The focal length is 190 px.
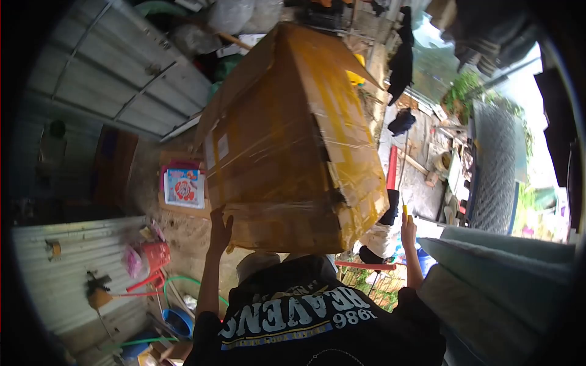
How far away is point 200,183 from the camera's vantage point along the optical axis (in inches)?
52.15

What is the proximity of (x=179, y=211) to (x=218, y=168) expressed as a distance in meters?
1.108

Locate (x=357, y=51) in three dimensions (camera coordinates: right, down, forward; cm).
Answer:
(54.5, -117.7, 126.9)

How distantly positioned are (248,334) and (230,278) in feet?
4.746

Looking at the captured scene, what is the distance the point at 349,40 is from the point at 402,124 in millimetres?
1142

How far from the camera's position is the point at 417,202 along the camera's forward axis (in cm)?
151.3

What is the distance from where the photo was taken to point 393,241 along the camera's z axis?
83.1 cm

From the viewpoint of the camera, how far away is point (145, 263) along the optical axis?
3.365ft

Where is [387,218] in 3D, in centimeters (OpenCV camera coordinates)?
(40.7, 14.5, 75.0)

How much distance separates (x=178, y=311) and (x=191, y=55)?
238.8 centimetres

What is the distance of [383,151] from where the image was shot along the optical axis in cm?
158.0

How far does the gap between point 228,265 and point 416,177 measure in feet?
6.281

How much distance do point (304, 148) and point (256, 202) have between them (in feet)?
0.697

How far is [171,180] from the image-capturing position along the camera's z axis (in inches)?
52.96

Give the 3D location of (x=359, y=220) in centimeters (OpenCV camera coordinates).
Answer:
(14.8, 8.1, 41.6)

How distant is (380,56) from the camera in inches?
55.74

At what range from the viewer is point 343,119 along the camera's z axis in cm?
46.4

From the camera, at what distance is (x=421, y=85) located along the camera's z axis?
179.3 cm
